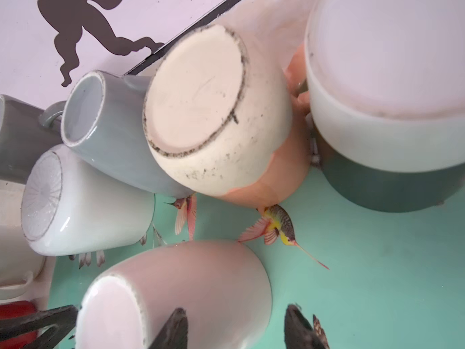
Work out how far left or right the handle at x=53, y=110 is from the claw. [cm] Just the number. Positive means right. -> -18
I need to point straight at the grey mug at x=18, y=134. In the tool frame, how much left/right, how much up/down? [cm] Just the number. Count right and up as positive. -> (-20, 4)
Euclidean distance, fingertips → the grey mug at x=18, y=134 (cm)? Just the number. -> 25
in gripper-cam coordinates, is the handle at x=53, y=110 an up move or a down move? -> up
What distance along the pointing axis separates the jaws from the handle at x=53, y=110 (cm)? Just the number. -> 17
